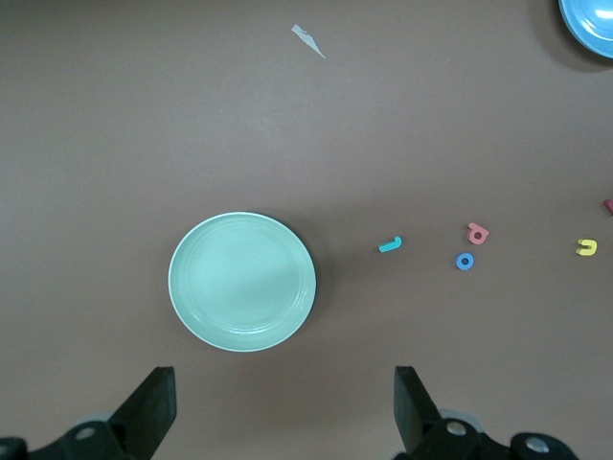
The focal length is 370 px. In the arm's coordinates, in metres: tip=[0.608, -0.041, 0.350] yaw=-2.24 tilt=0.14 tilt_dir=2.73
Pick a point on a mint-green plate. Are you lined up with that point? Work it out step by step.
Mint-green plate: at (241, 273)
Spot straight below the gripper: (292, 222)
Offset right in the picture ≈ -0.073 m
Offset up in the picture ≈ -0.070 m
Picture right, in the arm's axes = (cos(yaw), sin(yaw)) = (cos(-2.24), sin(-2.24)) = (-0.620, -0.784)
Picture up, in the arm's axes = (-sin(yaw), cos(yaw)) = (0.784, -0.620)
Move = offset right × picture right + offset up × picture up = -0.073 × (-0.620, -0.784) + (-0.070) × (0.784, -0.620) = (-0.010, 0.101) m
Goal = tip + move = (0.608, -0.041) + (-0.010, 0.101) = (0.598, 0.060) m
Length of the move = √((-0.010)² + 0.101²) = 0.101 m
Lined up (within 0.02 m)? 0.101 ≥ 0.02, so no
